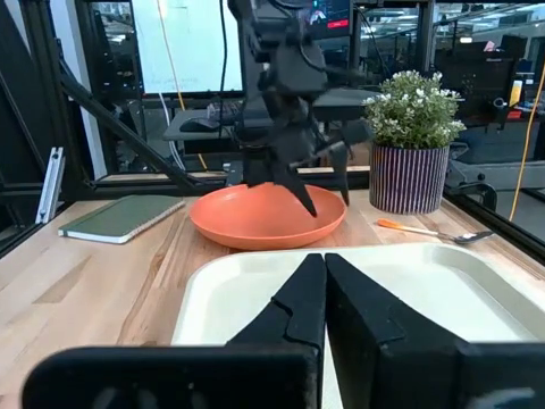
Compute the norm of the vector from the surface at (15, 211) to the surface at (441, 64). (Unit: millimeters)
~2959 millimeters
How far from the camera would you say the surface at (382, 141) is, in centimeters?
Its depth is about 64.9 centimeters.
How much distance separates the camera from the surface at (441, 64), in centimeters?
That's 281.2 centimeters.
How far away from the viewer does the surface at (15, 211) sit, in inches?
I'd estimate 31.9 inches.
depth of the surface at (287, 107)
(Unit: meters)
About 0.482 meters.
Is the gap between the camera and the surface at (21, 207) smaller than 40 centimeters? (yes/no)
No
